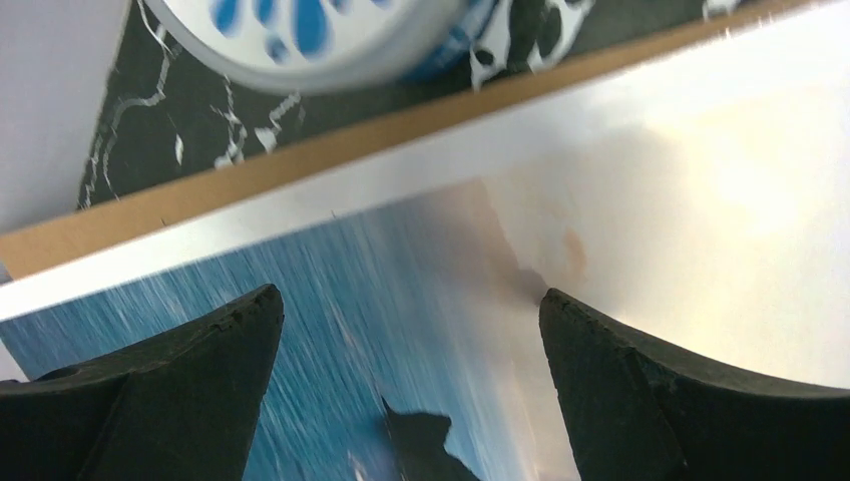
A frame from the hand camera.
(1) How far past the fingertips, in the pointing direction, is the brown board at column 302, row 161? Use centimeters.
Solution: 4.1 centimeters.
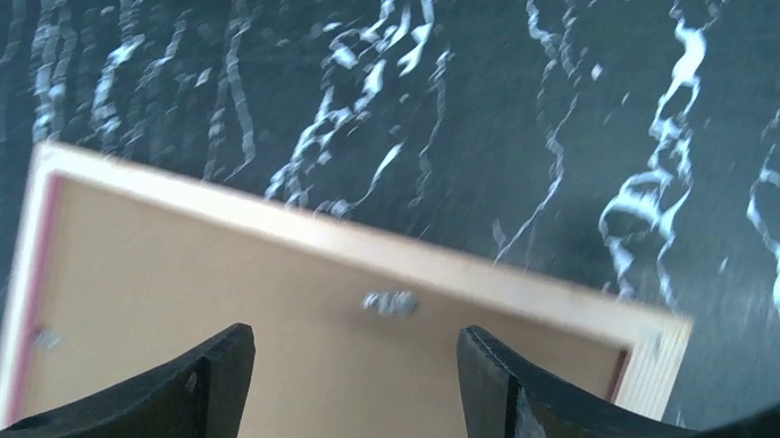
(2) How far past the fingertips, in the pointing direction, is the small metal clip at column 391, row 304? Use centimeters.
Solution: 5.1 centimeters.
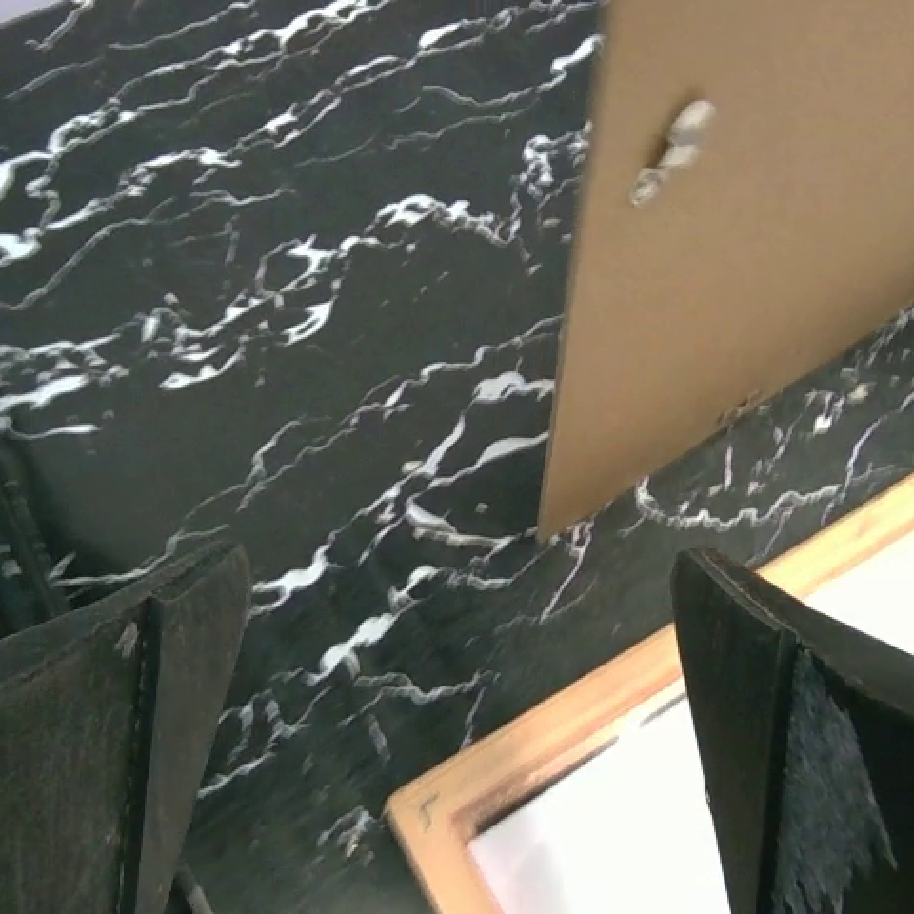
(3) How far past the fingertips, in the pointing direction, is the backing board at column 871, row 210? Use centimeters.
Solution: 12.3 centimeters.
